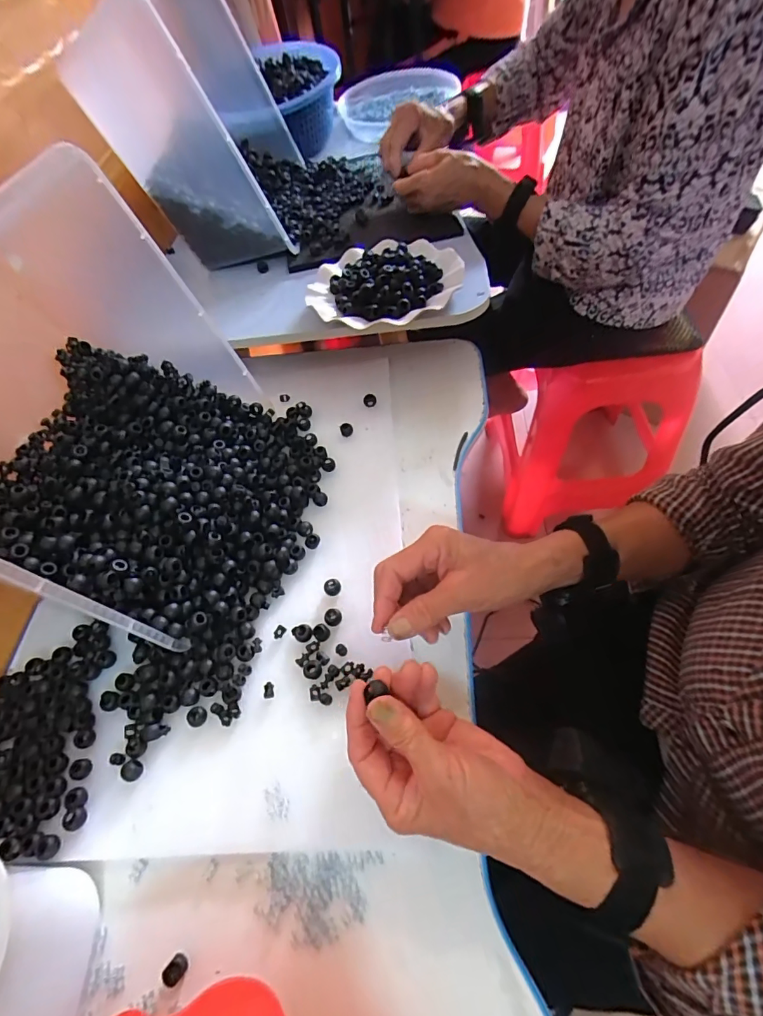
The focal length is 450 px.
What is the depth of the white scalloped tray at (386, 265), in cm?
54.3
